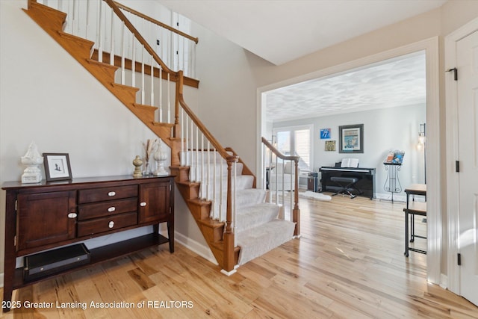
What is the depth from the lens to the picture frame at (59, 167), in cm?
199.7
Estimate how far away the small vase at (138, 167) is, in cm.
239.5
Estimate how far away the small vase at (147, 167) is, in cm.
265.8
